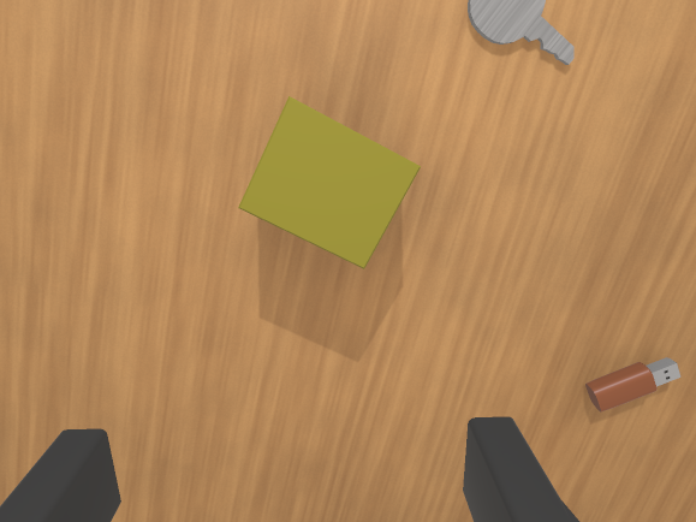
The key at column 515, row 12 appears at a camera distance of 176mm.
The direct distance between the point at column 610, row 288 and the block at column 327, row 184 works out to 144mm.
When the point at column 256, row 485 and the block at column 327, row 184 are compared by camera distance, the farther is the point at column 256, row 485.
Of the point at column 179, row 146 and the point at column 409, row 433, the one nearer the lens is the point at column 179, row 146.
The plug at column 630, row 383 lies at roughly 217mm from the camera.
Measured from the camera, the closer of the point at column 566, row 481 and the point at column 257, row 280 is the point at column 257, row 280.
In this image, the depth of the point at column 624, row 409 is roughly 233mm.
